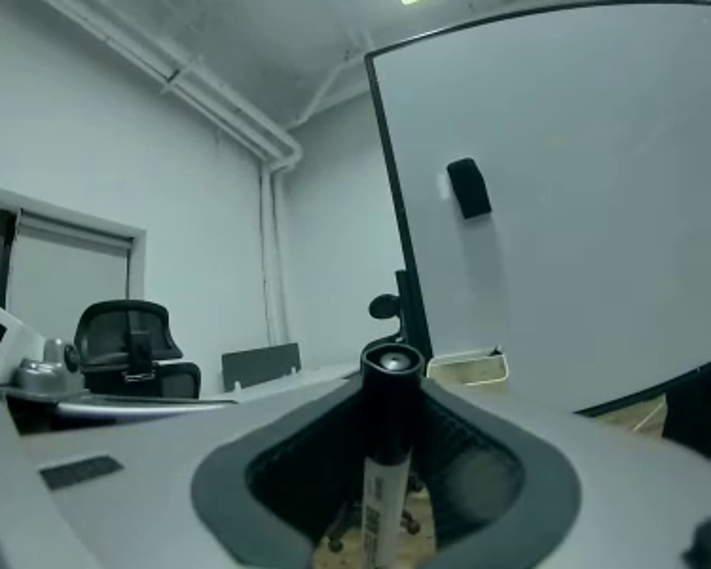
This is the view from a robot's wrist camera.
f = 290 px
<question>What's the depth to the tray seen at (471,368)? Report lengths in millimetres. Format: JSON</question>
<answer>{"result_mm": 426}</answer>
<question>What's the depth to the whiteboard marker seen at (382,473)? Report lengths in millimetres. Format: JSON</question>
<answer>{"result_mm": 107}</answer>
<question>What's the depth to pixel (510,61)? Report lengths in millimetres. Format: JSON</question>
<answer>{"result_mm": 454}</answer>
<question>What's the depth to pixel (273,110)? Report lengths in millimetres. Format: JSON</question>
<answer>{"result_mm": 2615}</answer>
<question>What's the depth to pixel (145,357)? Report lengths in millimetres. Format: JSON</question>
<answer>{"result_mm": 749}</answer>
